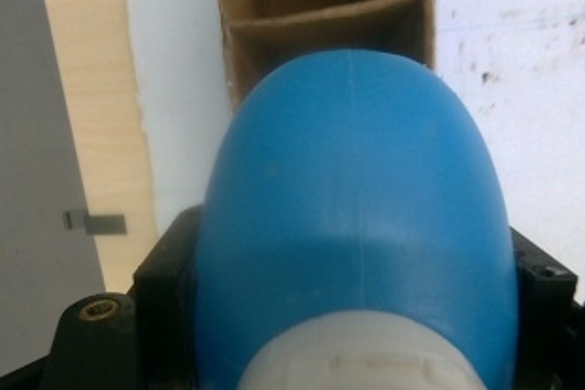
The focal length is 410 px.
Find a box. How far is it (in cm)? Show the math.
Pixel: (391, 19)
Edges: (225, 42), (433, 21)
Size in pixels = sqrt((433 - 225)**2 + (42 - 21)**2) = 209 px
Physical size ~ 9.8 cm
Depth = focal length * physical size / size in pixels = 410 * 9.8 / 209 = 19.2 cm
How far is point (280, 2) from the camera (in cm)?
33.8
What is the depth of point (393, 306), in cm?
6.5
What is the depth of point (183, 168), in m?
0.397
